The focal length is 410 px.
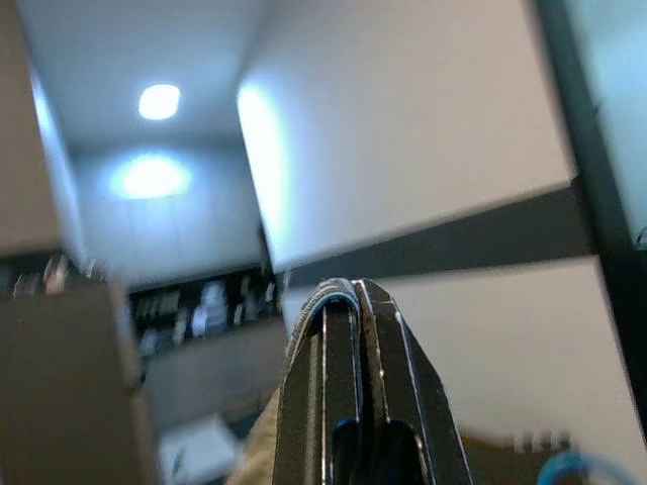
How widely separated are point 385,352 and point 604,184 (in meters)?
0.94

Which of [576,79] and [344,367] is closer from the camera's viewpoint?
[344,367]

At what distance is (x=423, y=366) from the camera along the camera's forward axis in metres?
0.08

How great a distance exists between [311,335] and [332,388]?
0.01 m

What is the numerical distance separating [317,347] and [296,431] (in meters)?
0.02

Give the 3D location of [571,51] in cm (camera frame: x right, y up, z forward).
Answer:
(48.8, 37.9, 81.8)

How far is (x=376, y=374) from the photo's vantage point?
0.07 meters

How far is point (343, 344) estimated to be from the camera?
0.254 feet

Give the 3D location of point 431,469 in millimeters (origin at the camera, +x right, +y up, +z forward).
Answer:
(16, -35, 64)

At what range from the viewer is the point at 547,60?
0.82 meters

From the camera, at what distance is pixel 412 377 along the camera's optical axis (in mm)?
73

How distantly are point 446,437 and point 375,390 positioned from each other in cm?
1.3

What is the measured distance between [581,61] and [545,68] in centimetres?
7.0

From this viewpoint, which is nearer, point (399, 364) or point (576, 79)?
point (399, 364)

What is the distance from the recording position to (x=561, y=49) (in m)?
0.82

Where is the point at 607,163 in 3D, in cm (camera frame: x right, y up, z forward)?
(57.0, 16.2, 83.7)

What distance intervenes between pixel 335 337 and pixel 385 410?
0.055 feet

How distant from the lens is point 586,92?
0.82 m

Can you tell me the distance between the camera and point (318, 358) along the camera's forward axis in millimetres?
77

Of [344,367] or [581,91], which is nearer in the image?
[344,367]

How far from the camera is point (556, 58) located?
823mm
